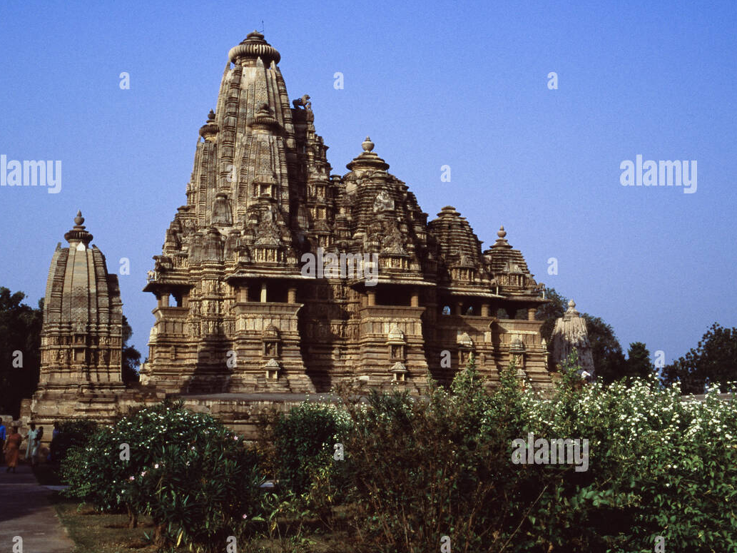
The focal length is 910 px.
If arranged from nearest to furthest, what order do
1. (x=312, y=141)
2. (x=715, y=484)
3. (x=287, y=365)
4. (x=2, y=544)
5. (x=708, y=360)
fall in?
(x=715, y=484) → (x=2, y=544) → (x=287, y=365) → (x=312, y=141) → (x=708, y=360)

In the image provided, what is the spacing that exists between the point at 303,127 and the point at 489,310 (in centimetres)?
1304

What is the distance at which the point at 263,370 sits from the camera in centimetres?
3565

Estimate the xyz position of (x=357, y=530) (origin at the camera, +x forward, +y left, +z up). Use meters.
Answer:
(10.82, 0.14, -3.04)

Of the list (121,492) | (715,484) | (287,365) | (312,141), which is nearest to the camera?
(715,484)

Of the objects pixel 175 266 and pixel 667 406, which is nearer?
pixel 667 406

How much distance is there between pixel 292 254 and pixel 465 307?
10.3 m

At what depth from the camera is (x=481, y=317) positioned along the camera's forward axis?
43405 millimetres

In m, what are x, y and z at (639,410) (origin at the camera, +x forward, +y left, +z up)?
(12.57, -3.72, -1.84)

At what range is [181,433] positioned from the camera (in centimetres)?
1538

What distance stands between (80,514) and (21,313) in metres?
43.1

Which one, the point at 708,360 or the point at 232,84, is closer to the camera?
the point at 232,84

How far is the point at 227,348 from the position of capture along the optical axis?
3774 centimetres

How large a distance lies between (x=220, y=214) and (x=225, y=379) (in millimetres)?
8922

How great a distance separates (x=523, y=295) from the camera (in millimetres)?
45476

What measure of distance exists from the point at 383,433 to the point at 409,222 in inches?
1277

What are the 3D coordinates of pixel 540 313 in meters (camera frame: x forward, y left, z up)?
(73.55, -13.79, -2.98)

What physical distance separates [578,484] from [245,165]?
3282 centimetres

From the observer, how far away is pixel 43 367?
1149 inches

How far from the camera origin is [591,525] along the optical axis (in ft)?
36.2

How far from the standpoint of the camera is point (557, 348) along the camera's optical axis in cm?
4760

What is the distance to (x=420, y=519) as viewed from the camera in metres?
10.2

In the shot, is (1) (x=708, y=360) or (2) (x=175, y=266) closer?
(2) (x=175, y=266)
